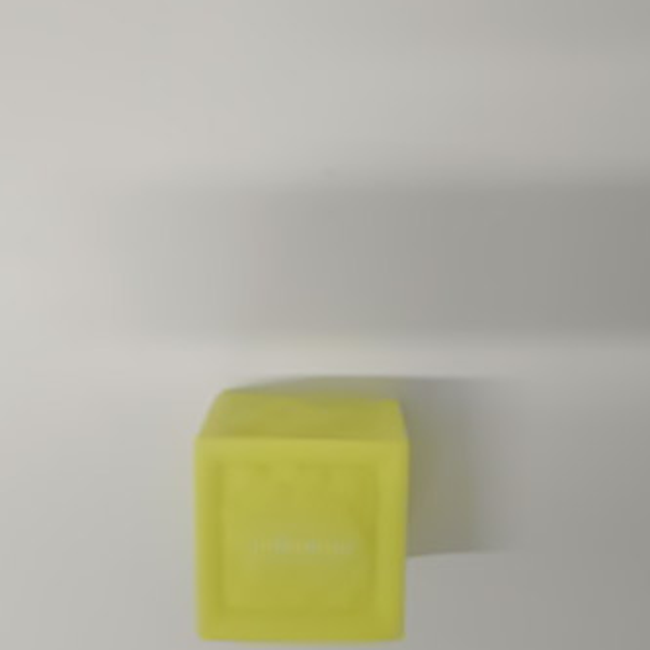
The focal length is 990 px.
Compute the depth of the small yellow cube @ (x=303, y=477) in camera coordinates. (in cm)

Roughly 24.6 cm

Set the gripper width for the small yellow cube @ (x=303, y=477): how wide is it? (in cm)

Roughly 5.3 cm

